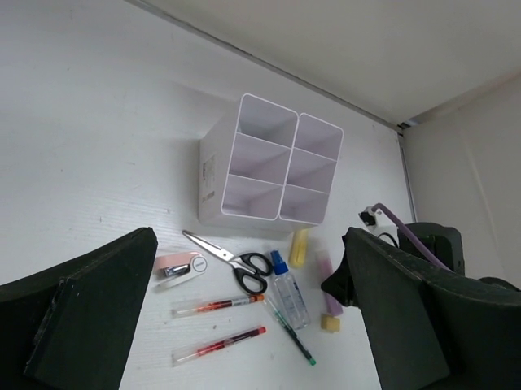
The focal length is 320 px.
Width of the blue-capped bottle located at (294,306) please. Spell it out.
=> Three centimetres.
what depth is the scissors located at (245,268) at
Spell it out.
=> Forty-nine centimetres.
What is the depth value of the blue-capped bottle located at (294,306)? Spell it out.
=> Fifty centimetres.
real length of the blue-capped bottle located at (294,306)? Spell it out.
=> Thirteen centimetres.
